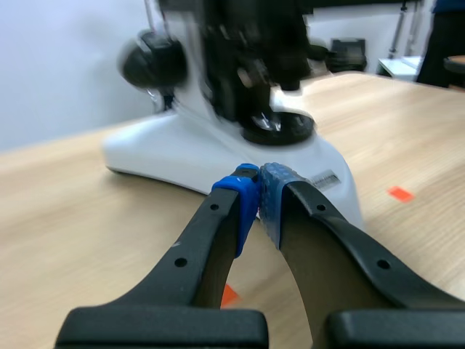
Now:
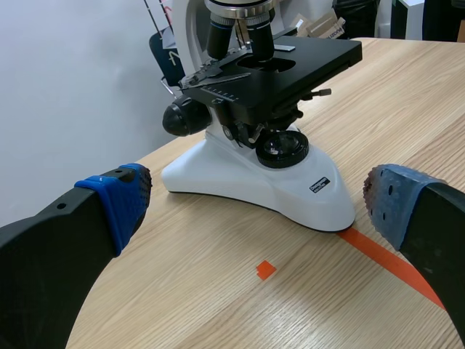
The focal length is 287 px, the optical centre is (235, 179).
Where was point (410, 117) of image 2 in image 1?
[420, 145]
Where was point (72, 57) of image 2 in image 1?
[47, 24]
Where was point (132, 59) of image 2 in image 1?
[117, 48]
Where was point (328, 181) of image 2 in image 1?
[335, 177]
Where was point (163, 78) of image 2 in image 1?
hidden
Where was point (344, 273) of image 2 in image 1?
hidden
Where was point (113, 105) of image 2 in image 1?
[82, 89]
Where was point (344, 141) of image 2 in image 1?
[344, 154]
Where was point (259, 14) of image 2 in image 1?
out of view
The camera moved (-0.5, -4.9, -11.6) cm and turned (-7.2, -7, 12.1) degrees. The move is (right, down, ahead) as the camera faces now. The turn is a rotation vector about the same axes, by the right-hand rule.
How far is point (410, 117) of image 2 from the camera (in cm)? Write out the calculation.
In image 1: (420, 145)
Lens distortion: small
Without the rotation = (420, 145) rotated by (7.2, 7, -12.1) degrees = (464, 55)
Parallax in y = 55 - 117 = -62 px
Pixels from centre = 55 - 179 = -124 px
Depth = (focal length * move down - pixels from centre * move ahead) / parallax = (287 * (-4.9) - (-124) * (-11.6)) / (-62) = (-1406.3 - 1438.4) / (-62) = -2844.7 / (-62) = 45.9 cm
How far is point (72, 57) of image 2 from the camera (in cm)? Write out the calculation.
In image 1: (47, 24)
Lens distortion: small
Without the rotation = (47, 24) rotated by (7.2, 7, -12.1) degrees = (52, 29)
Parallax in y = 29 - 57 = -28 px
Pixels from centre = 29 - 179 = -150 px
Depth = (focal length * move down - pixels from centre * move ahead) / parallax = (287 * (-4.9) - (-150) * (-11.6)) / (-28) = (-1406.3 - 1740) / (-28) = -3146.3 / (-28) = 112.4 cm
